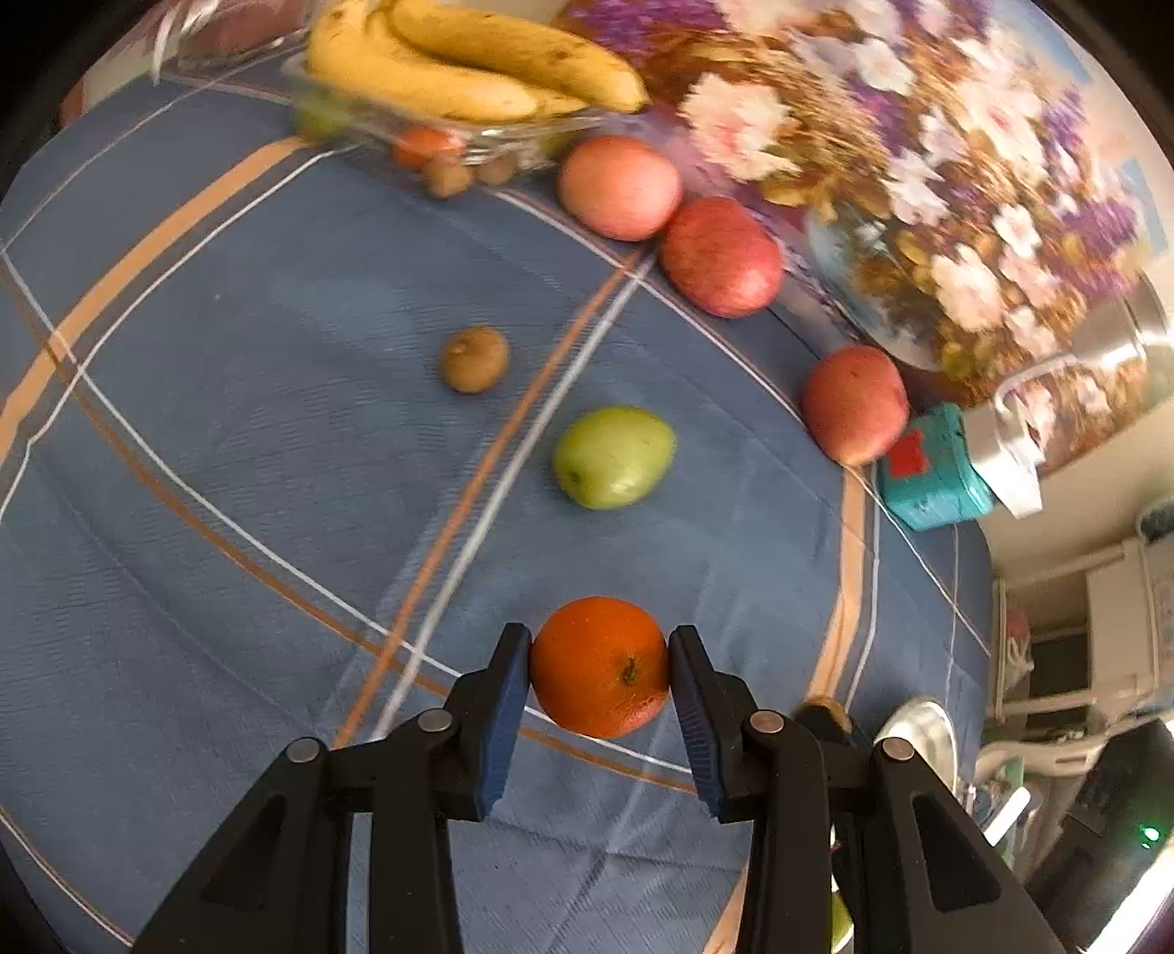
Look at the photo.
**Relative to the green pear-like fruit at pixel x=613, y=456, does the orange at pixel x=599, y=671 belong to the background or the foreground of the shot?**
The foreground

**Suppose the photo is turned upside down. Does the green pear-like fruit at pixel x=613, y=456 end up nearer the bottom than the orange at pixel x=599, y=671?**
Yes

**With y measured downward from the top of the image, whose center has the higher y number, the green pear-like fruit at pixel x=613, y=456 or the orange at pixel x=599, y=671?**
The orange

